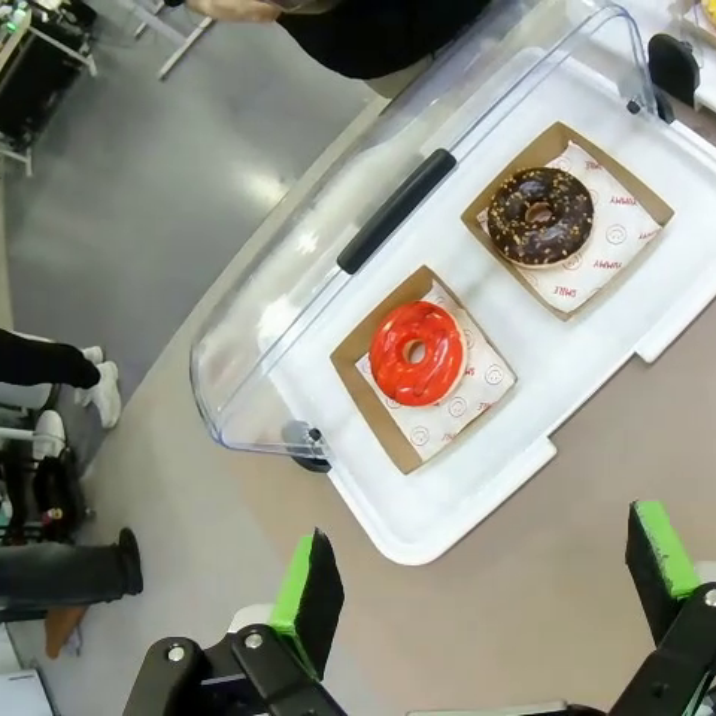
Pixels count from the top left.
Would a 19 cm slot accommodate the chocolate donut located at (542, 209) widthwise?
Yes

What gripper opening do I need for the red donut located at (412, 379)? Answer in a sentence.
I'd estimate 9.1 cm.

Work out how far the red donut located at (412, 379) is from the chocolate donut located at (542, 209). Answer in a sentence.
I get 18.7 cm.

